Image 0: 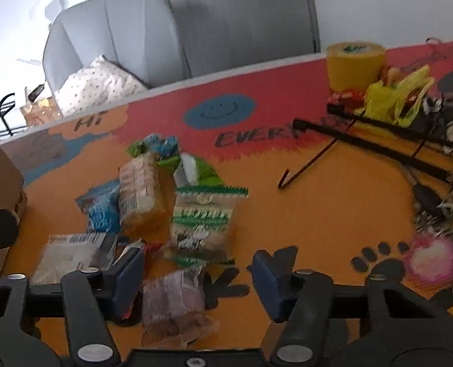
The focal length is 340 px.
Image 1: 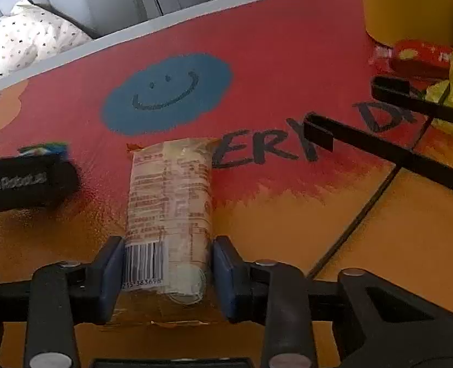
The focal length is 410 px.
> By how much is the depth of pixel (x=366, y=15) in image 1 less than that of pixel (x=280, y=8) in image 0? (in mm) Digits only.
1524
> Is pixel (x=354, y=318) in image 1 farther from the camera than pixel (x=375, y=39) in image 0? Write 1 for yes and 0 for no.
0
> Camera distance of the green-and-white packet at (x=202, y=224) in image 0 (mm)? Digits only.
255
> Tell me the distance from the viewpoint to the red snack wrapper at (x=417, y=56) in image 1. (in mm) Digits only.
213
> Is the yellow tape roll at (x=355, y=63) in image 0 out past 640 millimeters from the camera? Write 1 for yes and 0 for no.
0
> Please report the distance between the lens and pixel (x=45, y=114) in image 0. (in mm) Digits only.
1728
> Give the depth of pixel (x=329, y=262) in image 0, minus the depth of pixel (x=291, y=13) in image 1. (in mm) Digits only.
-83
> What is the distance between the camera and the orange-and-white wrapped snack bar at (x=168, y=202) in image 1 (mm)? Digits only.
145
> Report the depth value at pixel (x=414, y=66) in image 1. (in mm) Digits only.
215
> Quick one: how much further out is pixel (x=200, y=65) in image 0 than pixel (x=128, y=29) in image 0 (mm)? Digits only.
990
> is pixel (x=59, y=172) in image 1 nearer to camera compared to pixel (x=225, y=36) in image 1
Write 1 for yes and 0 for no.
1
